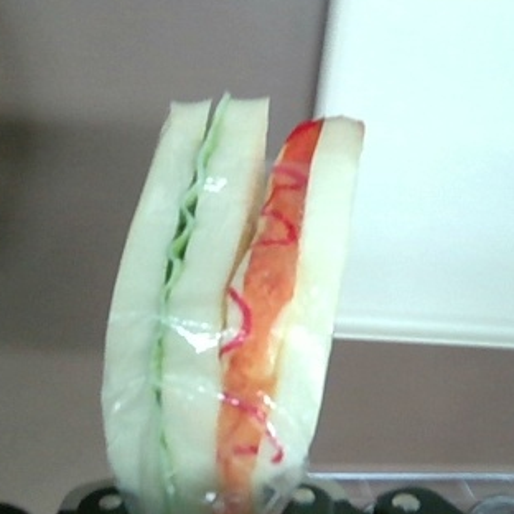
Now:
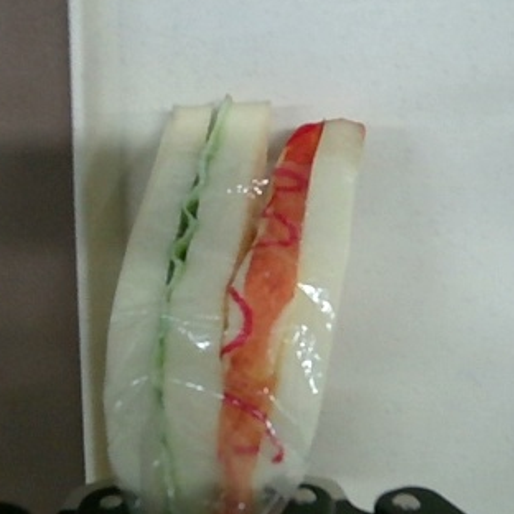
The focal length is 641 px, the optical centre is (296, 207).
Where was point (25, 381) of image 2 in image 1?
hidden
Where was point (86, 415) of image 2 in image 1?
hidden
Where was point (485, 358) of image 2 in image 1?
[469, 208]
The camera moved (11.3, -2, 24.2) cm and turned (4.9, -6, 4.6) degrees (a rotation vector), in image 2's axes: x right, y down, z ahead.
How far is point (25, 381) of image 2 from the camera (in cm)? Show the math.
Same point in image 1: hidden, so can't triangulate
Depth by eye ≈ 19.8 cm
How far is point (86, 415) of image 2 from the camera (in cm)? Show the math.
Same point in image 1: hidden, so can't triangulate
Depth by eye ≈ 19.9 cm
